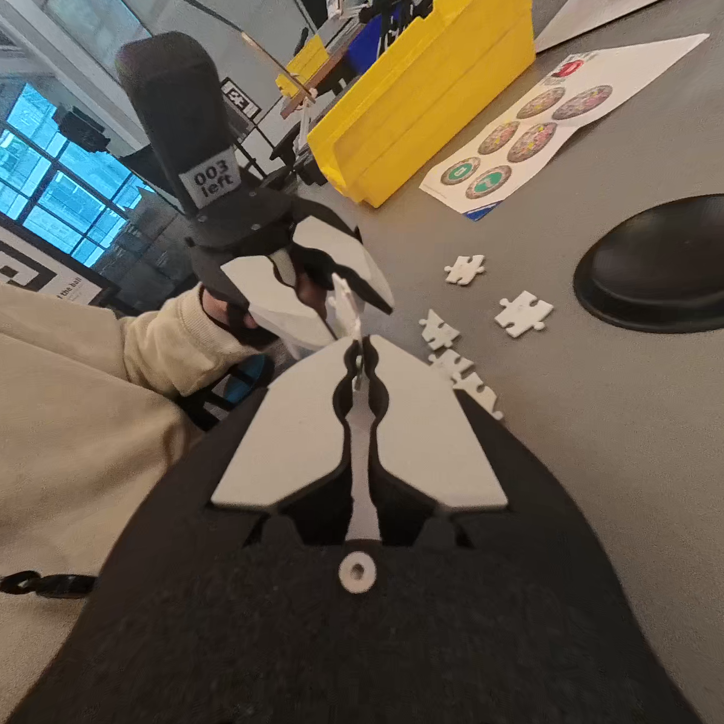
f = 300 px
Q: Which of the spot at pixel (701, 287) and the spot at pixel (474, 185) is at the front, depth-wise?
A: the spot at pixel (701, 287)
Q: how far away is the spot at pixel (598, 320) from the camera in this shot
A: 0.174 meters
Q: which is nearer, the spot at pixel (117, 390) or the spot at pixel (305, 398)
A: the spot at pixel (305, 398)
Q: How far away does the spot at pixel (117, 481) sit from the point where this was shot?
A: 0.277 meters
